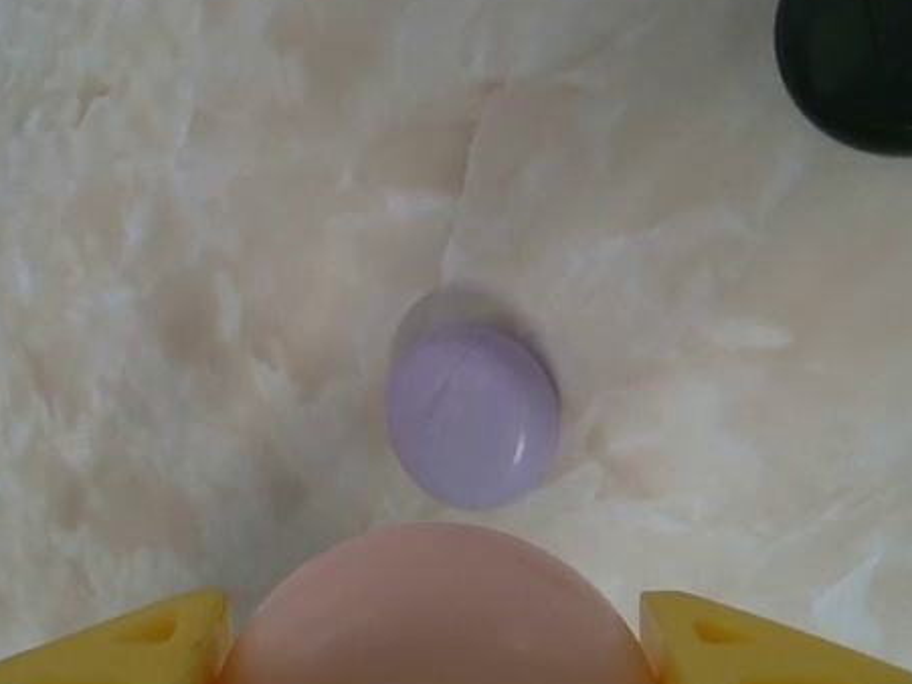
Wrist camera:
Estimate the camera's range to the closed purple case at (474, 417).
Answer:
Its depth is about 20.2 cm.
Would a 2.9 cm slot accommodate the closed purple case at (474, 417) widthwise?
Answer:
No.
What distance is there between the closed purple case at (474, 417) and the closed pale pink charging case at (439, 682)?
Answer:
Around 12.7 cm.
